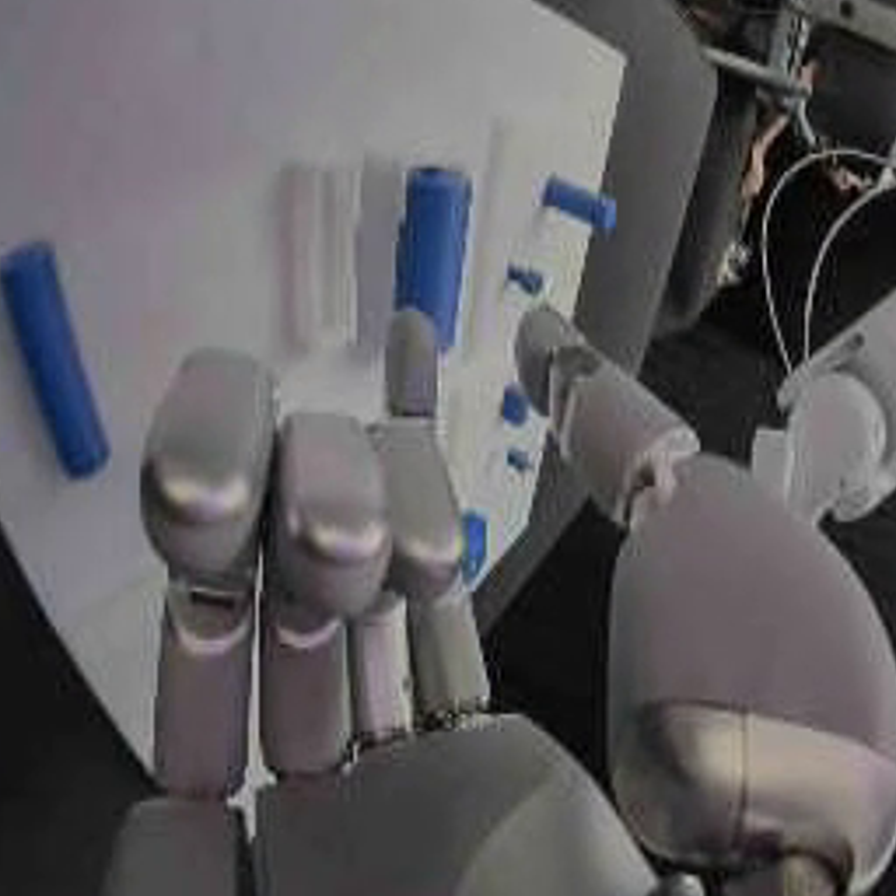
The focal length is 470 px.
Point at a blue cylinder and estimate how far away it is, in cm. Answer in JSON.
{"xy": [435, 204], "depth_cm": 16.4}
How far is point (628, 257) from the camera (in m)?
0.49
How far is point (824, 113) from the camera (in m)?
0.92
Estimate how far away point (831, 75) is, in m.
0.87
